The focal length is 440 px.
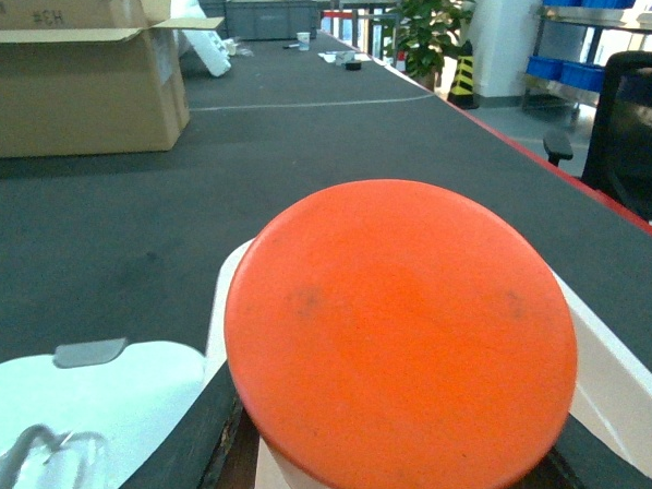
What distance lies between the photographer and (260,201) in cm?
77.2

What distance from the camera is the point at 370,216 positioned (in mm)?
68

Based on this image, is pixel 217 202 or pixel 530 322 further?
pixel 217 202

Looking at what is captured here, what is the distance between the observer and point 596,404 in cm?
24.7

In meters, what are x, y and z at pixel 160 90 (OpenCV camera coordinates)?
(-0.355, -0.331, 0.945)

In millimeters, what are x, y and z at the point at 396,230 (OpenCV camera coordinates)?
(11, -2, 67)

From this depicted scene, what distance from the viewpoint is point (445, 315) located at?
6.3cm

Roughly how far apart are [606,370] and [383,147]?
82.1 cm

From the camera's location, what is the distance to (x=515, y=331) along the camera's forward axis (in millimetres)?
62

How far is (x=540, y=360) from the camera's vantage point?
0.202 feet

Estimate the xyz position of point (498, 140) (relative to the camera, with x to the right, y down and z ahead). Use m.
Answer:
(0.403, -0.244, 1.029)

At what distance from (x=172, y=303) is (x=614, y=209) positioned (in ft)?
2.31

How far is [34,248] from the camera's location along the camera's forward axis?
2.092 feet

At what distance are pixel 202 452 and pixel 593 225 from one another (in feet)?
2.48

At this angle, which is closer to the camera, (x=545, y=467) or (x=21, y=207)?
(x=545, y=467)

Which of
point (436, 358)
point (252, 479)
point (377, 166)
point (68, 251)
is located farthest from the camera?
point (377, 166)

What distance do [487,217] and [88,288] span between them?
585 mm

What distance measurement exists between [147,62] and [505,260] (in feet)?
3.23

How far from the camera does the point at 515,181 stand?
83.2 cm

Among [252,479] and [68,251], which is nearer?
[252,479]

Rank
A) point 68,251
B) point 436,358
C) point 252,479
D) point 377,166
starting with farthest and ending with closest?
point 377,166 > point 68,251 > point 252,479 > point 436,358

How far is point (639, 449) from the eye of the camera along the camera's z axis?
0.22m

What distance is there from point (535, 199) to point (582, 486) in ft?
2.58
